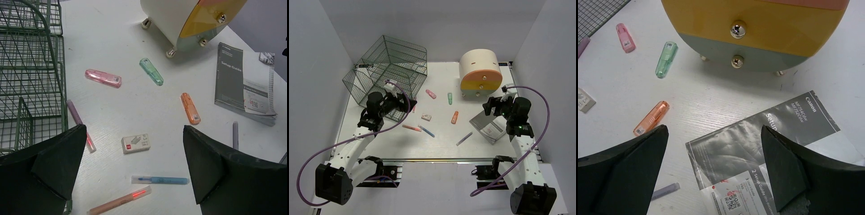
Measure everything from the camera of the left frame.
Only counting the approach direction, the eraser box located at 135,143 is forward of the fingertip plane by 90 millimeters.
